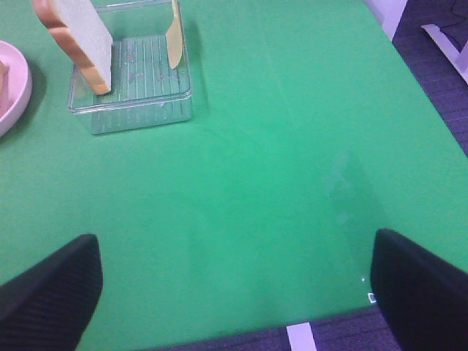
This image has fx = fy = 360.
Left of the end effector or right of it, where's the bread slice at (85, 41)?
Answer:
For the bread slice at (85, 41), it's left.
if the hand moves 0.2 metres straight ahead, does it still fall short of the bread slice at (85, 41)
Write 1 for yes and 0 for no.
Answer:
1
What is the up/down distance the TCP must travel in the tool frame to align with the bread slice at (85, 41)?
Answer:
Should be 0.052 metres up.
